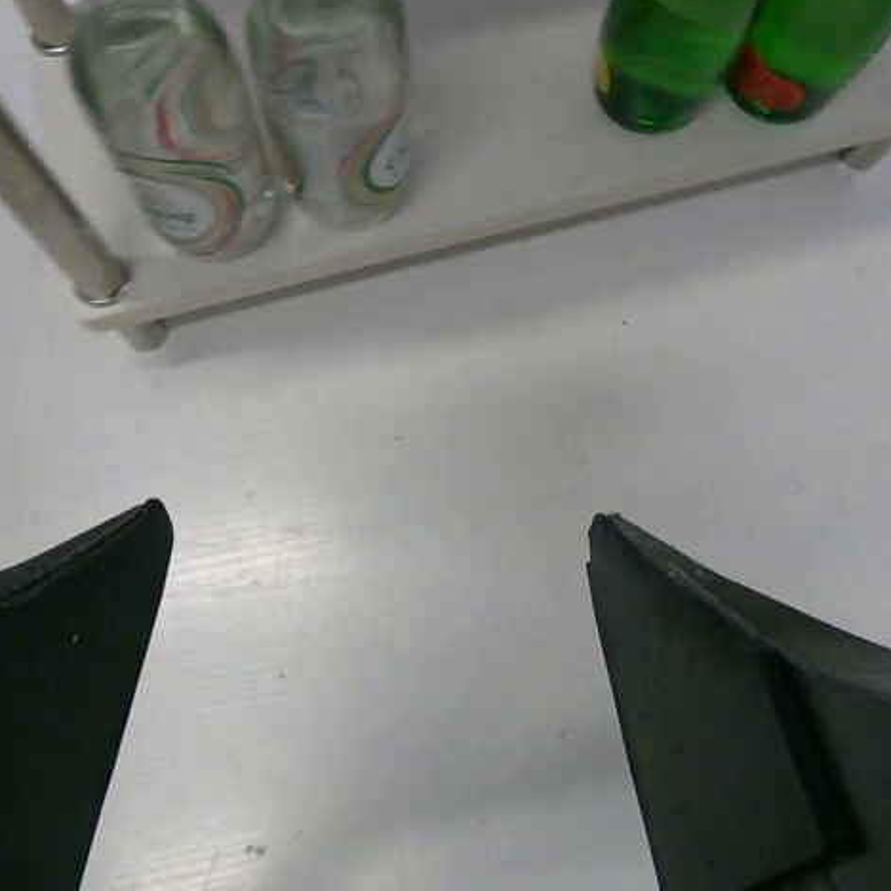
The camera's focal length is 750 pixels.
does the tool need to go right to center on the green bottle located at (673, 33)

Yes.

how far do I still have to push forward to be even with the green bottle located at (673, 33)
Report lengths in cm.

Still 27.4 cm.

